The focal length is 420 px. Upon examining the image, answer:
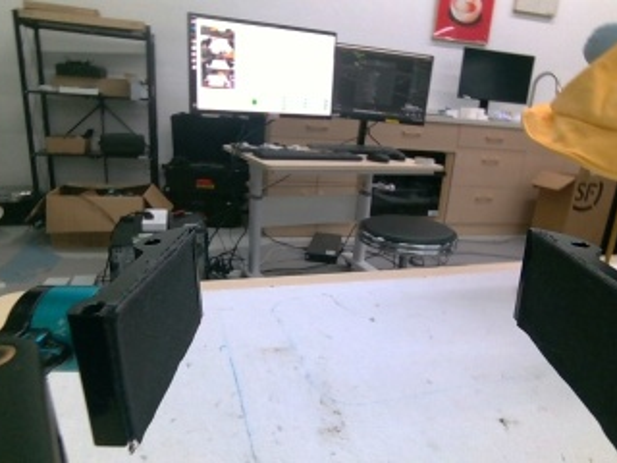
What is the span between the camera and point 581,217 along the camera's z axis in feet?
8.818

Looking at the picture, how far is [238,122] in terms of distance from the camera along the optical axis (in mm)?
2734

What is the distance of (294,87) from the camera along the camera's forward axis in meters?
1.763

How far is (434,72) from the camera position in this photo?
3.261 metres

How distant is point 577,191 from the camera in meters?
2.627

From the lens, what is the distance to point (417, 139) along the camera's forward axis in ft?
9.136

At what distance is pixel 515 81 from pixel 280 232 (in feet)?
7.173

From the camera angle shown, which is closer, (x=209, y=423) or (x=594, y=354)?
(x=594, y=354)

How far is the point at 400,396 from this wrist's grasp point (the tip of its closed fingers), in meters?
0.226

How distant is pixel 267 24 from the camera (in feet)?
5.434

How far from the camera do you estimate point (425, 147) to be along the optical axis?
2811 mm

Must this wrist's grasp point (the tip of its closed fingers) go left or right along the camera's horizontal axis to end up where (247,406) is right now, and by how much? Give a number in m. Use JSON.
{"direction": "left", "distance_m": 0.053}

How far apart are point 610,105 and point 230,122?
2574 mm

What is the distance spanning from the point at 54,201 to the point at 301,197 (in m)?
1.319

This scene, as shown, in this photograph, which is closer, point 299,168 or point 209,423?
point 209,423

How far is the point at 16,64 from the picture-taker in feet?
8.738

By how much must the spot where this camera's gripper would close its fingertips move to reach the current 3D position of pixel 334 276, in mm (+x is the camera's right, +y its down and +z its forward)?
(20, 48, 403)

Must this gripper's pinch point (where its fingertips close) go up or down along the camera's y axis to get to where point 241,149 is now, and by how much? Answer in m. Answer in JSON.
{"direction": "up", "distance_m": 0.342}

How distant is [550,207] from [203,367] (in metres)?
3.072

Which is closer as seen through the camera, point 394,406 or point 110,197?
point 394,406

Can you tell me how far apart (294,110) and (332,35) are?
352 millimetres

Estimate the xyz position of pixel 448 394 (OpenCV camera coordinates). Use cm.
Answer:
(10.3, 12.1, 30.6)

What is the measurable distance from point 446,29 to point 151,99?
89.27 inches

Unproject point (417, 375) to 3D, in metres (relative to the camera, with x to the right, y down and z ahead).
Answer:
(0.086, 0.113, 0.327)

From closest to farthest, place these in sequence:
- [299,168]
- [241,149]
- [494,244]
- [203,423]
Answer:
[203,423] → [299,168] → [241,149] → [494,244]

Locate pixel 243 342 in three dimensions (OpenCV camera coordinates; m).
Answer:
(-0.055, 0.095, 0.359)

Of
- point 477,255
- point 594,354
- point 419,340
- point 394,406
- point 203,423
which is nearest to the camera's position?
point 594,354
